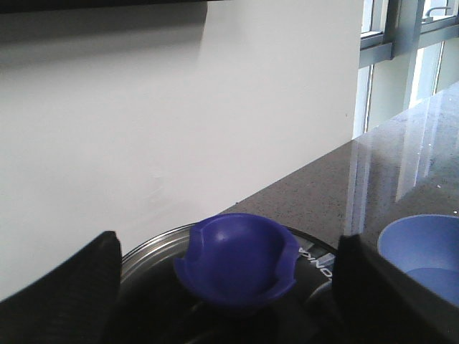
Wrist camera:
how far left or right do the fingers have to go to be in line with the bowl at 237,265
Answer: Should be 0.4 centimeters to the right.
Question for the scene: gripper goes 6 centimeters ahead in its facing direction — is the bowl at 237,265 still beyond it? Return a boolean.
Answer: false
Where is the bowl at 237,265 vertically relative to where my hand is pointing, in the wrist camera image?
Answer: A correction of 3.8 centimeters down.
